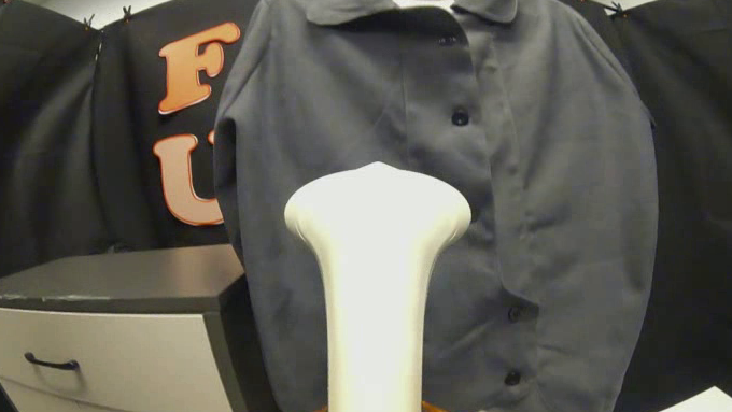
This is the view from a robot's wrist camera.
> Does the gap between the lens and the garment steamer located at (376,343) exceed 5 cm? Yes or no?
Yes
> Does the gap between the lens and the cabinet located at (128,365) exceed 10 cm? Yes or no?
Yes
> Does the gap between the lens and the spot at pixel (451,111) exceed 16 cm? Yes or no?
Yes
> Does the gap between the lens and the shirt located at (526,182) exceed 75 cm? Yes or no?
No
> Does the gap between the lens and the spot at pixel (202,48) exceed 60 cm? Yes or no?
Yes
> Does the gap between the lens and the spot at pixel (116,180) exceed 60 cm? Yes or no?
Yes
